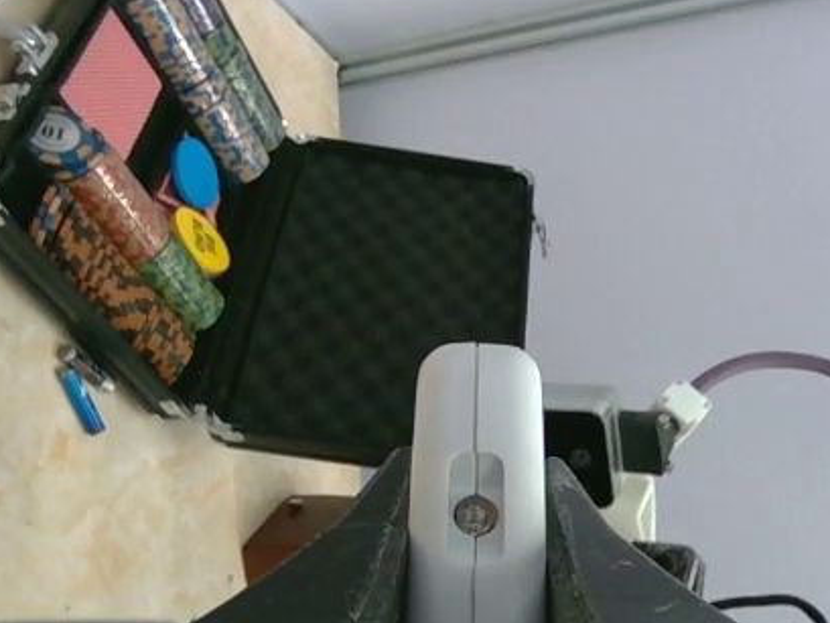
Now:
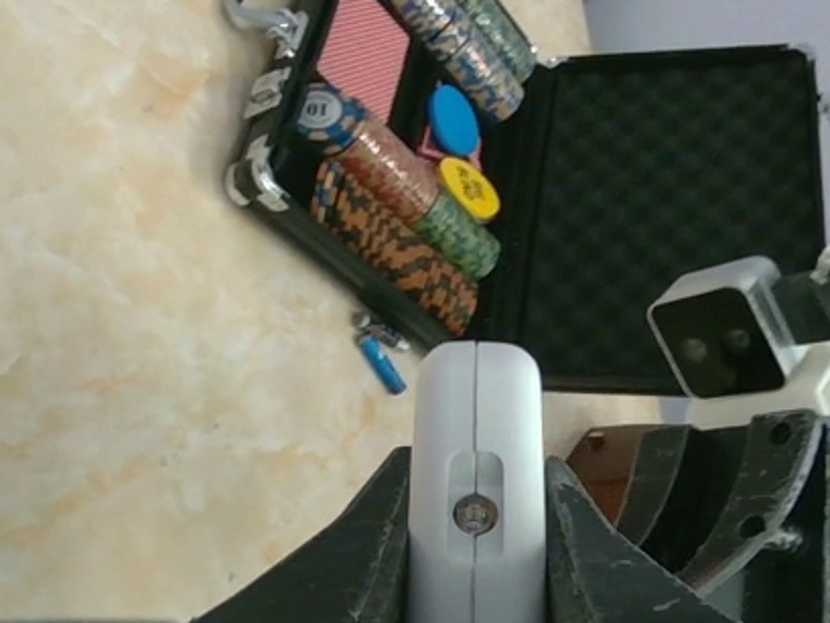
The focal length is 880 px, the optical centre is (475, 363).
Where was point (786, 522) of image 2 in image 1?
hidden
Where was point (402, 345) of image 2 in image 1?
[107, 385]
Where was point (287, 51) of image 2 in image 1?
[30, 68]
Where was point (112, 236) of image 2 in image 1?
out of view
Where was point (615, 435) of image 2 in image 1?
[314, 504]
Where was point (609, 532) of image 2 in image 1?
on the gripper
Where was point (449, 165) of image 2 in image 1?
[184, 215]
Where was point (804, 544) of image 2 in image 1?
hidden
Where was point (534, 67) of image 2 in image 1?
[283, 140]
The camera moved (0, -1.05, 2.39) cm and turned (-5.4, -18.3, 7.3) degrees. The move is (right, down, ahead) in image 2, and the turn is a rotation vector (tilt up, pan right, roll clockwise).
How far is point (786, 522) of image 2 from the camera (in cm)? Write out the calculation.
In image 1: hidden, so can't triangulate
Depth by eye: about 25.2 cm
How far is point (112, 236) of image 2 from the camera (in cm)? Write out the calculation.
In image 1: out of view, so can't triangulate
Depth by eye: about 40.2 cm
